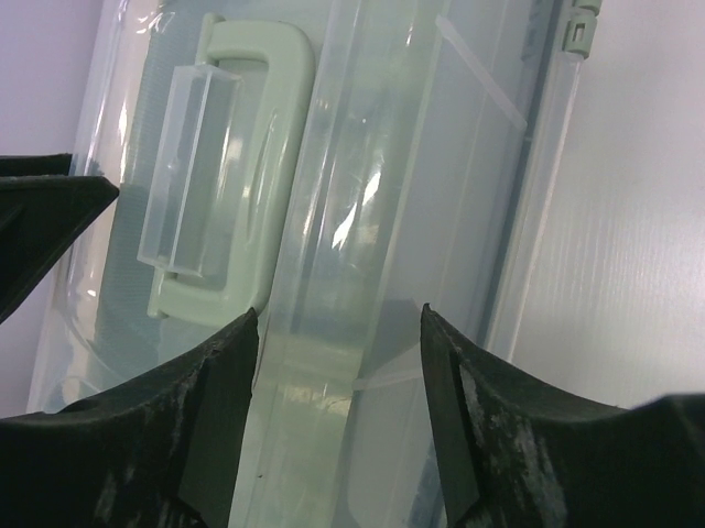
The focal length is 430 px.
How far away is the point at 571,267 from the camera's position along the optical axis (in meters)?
0.268

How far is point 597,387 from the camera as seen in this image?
0.842ft

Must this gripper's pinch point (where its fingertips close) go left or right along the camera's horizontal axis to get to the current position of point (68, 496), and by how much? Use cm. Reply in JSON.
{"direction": "left", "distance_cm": 3.2}

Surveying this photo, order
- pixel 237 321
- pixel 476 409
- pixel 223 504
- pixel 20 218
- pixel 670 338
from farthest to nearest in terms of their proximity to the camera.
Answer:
pixel 670 338
pixel 20 218
pixel 237 321
pixel 223 504
pixel 476 409

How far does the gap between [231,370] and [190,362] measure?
0.064ft

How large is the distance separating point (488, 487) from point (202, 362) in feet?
0.216

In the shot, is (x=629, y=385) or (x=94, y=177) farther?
(x=629, y=385)

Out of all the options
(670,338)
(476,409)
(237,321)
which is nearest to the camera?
(476,409)

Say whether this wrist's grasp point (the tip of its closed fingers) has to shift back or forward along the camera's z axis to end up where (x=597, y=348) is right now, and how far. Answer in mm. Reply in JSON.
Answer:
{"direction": "forward", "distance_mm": 109}

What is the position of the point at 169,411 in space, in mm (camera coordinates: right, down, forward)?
(-34, 27, 79)

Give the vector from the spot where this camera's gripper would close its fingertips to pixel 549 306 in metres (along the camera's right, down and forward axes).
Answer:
(0.129, 0.006, 0.125)

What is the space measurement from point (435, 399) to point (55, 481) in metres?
0.091

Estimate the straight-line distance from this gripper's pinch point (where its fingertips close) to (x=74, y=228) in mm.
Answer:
132

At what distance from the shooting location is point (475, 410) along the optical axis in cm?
8.2

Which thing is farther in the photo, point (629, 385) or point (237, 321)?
point (629, 385)

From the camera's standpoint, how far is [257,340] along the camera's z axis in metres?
0.148

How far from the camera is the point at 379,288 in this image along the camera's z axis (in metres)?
0.139

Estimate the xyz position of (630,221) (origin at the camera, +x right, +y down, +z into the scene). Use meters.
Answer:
(0.162, -0.026, 0.252)

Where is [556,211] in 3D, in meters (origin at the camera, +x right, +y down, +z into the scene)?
(0.128, -0.035, 0.274)

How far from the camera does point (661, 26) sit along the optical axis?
0.249 metres

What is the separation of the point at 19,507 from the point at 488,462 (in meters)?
0.067

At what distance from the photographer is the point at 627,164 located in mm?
255

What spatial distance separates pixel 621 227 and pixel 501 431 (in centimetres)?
23.5

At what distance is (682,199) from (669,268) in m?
0.039

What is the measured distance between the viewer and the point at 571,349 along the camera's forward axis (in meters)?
0.265

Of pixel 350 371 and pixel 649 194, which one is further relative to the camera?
pixel 649 194

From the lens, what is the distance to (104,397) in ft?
0.267
